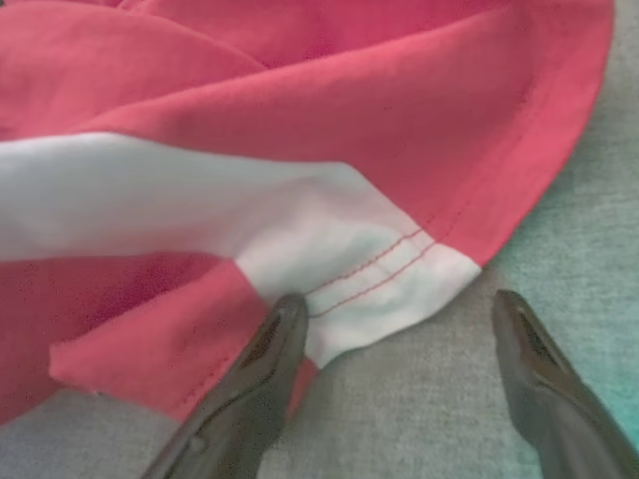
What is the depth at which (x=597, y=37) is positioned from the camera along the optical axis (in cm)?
8.8

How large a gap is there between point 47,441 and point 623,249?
158 mm

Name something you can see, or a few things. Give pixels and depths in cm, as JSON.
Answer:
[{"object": "stitched white hem", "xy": [365, 270], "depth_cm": 10.5}]

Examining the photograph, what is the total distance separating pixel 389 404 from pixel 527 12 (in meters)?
0.088

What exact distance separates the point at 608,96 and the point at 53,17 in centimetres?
13.5

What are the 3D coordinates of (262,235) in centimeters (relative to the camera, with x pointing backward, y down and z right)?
(-10.5, -0.1, -1.2)

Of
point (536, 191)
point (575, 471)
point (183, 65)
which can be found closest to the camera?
point (575, 471)

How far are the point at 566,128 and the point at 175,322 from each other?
93 mm

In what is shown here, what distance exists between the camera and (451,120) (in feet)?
0.326

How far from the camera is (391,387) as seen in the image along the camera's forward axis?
0.095 meters

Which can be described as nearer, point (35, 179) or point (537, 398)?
point (537, 398)

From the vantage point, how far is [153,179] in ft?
0.317

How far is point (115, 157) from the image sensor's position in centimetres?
9.3

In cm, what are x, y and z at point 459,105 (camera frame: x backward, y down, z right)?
(-9.8, -2.9, 3.0)

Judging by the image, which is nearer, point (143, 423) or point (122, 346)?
point (122, 346)

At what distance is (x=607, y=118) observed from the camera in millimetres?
99

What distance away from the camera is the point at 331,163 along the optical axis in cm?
10.2

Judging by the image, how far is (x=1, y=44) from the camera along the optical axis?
12.6cm
